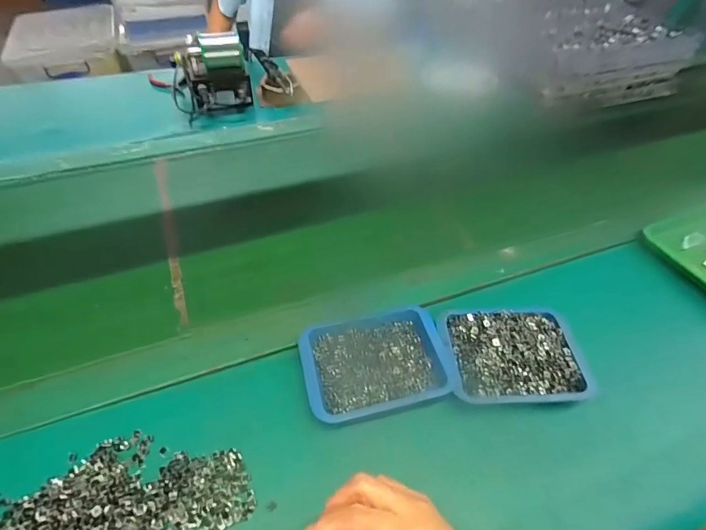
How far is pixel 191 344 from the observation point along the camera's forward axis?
50.0 cm

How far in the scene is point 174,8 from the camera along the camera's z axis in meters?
1.83

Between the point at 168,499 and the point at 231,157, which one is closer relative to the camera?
the point at 168,499

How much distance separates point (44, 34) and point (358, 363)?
2331 millimetres

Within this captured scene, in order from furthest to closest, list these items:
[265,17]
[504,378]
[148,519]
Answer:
[265,17]
[504,378]
[148,519]

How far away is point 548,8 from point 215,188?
96.2 centimetres

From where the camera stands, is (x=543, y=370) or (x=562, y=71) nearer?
(x=543, y=370)

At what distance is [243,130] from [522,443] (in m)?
0.69

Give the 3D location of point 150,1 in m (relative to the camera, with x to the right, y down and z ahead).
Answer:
(-0.906, -1.177, 1.773)

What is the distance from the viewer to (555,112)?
3.011ft

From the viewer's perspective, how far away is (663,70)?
897mm

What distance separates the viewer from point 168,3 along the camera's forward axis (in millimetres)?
1811

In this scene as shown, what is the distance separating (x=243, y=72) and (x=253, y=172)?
0.30 metres

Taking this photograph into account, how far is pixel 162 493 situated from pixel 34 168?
706 mm

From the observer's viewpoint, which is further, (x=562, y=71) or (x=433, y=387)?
(x=562, y=71)

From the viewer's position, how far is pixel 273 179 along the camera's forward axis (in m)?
1.06

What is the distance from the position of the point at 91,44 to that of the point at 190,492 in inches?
86.59

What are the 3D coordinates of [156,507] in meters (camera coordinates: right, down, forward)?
(-0.173, 0.214, 0.351)

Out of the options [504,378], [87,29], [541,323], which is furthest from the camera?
[87,29]

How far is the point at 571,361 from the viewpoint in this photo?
43.9 cm

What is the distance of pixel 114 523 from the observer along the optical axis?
338 millimetres

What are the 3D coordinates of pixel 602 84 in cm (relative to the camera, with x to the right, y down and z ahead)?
(55.6, -40.3, 88.6)

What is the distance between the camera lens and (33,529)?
32.8cm
